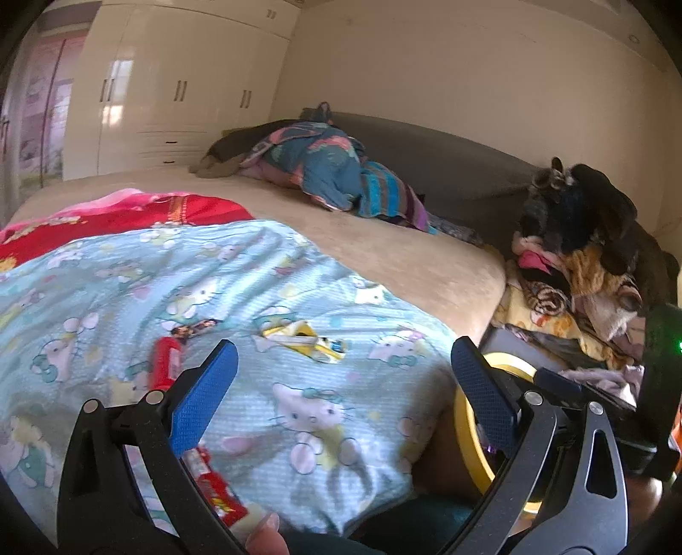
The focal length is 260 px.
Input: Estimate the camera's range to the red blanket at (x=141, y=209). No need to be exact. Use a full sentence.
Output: From the look of it, the red blanket at (x=141, y=209) is 60 centimeters from the camera.
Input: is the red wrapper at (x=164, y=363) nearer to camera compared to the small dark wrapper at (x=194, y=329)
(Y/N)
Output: Y
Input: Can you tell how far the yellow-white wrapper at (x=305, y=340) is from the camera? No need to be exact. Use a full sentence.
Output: The yellow-white wrapper at (x=305, y=340) has a depth from the camera of 34 centimeters.
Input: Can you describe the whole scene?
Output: This is a room with a large beige padded surface, partly covered by a light blue cartoon-print sheet and a red blanket. Several small colourful items lie on the sheet, and there are piles of cloth at the back and on the right. Glossy white cupboards stand along the back wall, and black gripper jaws with blue pads show in the foreground.
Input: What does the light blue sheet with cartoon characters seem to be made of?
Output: It seems to be made of soft fabric.
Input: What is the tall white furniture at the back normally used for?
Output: It is normally used for storing clothes and other household things.
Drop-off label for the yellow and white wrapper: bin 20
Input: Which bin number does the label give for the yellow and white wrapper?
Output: Bin 20
